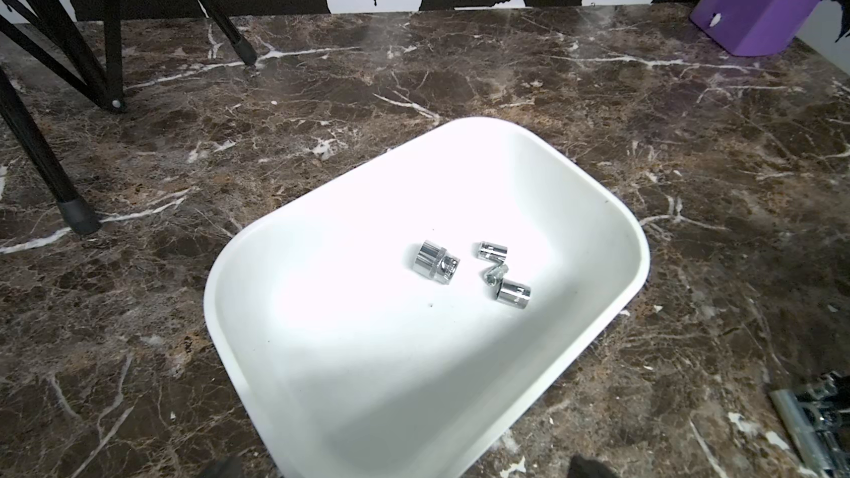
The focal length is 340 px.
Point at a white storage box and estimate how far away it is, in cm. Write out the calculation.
Pixel: (353, 365)
Opposite edges: (262, 441), (554, 149)
Size in the image = √((554 - 262)² + (441 - 149)²) = 413 px
Physical size ≈ 24.2 cm
Depth = focal length · physical size / size in the image = 340 · 24.2 / 413 = 19.9 cm
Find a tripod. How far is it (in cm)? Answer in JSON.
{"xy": [65, 198], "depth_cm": 24.1}
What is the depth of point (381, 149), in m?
0.33
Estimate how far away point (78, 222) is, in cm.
25.0
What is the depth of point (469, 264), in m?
0.26
